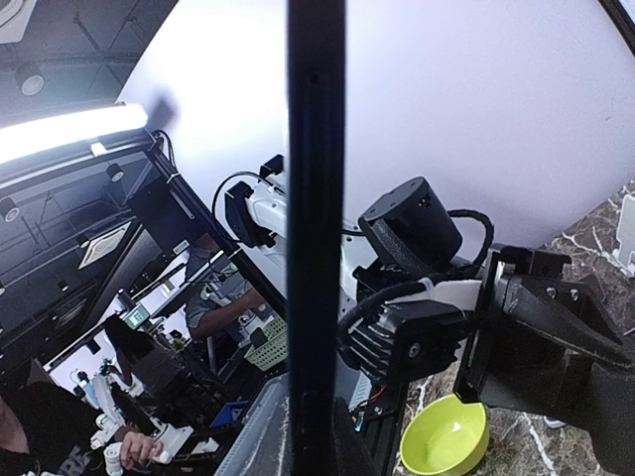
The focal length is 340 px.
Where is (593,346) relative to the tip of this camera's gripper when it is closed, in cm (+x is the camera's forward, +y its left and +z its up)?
(1.5, -12.6, 0.4)

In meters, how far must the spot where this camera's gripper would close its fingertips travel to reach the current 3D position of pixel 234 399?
3.643

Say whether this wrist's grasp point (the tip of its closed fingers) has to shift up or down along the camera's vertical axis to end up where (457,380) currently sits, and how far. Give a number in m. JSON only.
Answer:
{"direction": "down", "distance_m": 0.038}

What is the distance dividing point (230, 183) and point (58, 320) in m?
5.598

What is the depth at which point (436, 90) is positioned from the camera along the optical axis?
1.842ft

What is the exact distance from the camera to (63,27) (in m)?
1.870

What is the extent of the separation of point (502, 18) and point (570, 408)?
2.095ft

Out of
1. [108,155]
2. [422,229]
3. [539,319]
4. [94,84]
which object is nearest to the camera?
[539,319]

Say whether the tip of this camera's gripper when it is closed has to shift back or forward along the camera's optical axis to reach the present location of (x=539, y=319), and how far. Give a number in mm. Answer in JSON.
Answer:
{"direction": "forward", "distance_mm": 43}

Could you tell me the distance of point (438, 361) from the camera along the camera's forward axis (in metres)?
0.152

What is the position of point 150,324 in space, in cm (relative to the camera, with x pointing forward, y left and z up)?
(324.4, 166.4, -90.3)

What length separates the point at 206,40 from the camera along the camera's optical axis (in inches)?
25.93

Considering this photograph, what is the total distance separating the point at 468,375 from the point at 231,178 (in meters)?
0.690

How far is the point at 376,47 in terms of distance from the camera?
0.564 meters

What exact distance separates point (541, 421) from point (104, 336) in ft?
11.891

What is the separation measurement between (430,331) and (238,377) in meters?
3.875

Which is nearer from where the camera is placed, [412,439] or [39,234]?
[412,439]

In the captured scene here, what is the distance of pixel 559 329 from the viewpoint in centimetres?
12.6

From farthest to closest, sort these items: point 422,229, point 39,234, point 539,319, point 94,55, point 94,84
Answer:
point 39,234 > point 94,84 > point 94,55 > point 422,229 > point 539,319

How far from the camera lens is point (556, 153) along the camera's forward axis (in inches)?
20.33

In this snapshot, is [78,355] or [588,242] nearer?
[588,242]

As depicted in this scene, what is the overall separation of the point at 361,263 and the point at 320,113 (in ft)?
0.959

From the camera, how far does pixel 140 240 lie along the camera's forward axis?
537.8 centimetres

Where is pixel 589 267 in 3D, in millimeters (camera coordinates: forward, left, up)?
(400, -434, -44)

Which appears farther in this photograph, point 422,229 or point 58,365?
point 58,365

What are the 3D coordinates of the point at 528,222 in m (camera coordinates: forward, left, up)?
(0.579, -0.436, 0.032)

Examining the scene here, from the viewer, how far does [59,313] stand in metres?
4.481
